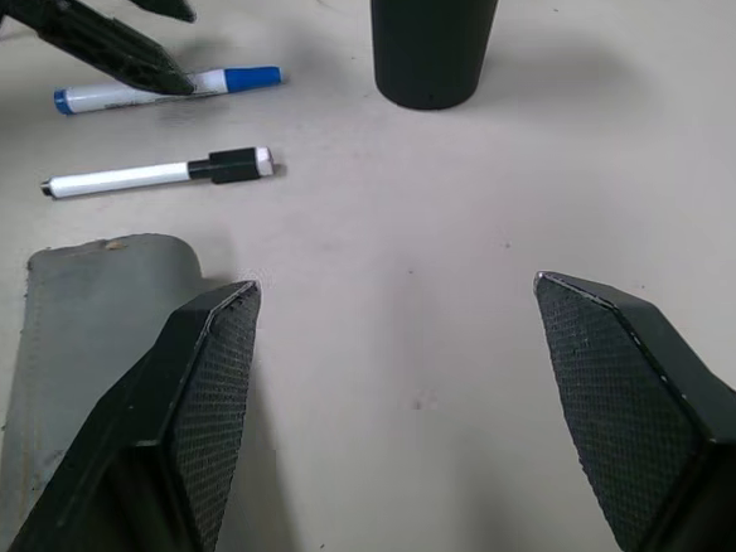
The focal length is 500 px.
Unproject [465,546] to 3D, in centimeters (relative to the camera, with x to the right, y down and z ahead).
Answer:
(2.6, 7.3, 13.5)

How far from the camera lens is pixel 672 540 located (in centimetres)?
6.6

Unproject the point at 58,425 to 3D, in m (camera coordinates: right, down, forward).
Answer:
(-0.079, 0.038, 0.124)

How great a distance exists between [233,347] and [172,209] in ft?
0.500

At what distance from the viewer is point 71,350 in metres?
0.137

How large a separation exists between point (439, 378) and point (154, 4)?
23.2 centimetres

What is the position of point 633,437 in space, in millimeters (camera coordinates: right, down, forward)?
(36, 22, 70)

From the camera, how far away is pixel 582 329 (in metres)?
0.085

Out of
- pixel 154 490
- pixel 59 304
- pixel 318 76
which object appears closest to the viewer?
pixel 154 490

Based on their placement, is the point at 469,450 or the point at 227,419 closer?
the point at 227,419

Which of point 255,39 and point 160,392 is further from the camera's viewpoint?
point 255,39

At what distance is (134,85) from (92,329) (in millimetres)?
148

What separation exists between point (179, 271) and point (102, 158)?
0.397 ft

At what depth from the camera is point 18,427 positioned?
12.6 cm

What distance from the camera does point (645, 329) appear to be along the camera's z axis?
0.238ft

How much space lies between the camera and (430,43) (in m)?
0.220

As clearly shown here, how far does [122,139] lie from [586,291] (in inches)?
9.36

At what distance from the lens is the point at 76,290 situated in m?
0.149

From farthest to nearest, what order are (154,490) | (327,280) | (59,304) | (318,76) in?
(318,76)
(327,280)
(59,304)
(154,490)

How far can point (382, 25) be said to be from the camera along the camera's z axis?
0.727ft

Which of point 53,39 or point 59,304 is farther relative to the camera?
point 53,39

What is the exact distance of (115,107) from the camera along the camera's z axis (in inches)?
10.20

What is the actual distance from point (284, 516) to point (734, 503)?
0.373 feet
